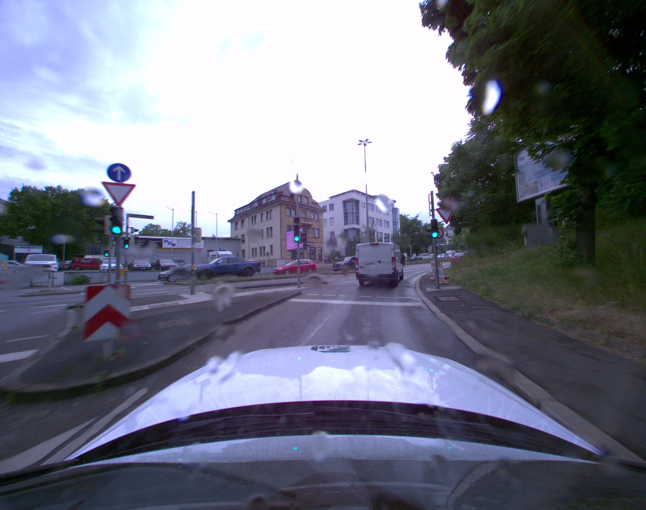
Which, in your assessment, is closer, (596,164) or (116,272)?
(596,164)

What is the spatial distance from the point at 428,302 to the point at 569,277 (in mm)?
3209

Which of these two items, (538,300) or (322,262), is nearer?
(538,300)

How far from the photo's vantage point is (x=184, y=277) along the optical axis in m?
20.0

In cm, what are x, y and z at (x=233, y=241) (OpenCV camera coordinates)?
(-2012, -263, 5169)

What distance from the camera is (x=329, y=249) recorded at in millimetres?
59574

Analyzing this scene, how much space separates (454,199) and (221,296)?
2468 centimetres

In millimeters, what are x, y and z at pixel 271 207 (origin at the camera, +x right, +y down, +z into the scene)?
(-10269, -8319, 44020)

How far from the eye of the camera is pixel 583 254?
19.8ft

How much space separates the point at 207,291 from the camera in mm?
10671

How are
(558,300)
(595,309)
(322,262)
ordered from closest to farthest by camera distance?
(595,309) → (558,300) → (322,262)

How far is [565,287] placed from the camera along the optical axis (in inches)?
219

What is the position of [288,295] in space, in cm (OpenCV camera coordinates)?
(-138, 149, 866)

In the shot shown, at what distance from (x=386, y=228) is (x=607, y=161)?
60362mm

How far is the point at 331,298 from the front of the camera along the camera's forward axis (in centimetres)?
865

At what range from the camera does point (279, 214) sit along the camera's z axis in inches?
1662

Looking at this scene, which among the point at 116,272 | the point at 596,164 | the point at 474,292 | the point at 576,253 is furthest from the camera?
the point at 116,272

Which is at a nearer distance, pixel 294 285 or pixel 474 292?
pixel 474 292

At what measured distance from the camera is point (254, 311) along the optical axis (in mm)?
6335

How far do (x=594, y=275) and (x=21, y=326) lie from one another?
12.6 meters

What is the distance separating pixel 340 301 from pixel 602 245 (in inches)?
314

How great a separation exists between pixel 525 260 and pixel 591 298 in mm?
5853

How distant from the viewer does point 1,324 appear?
18.9 ft
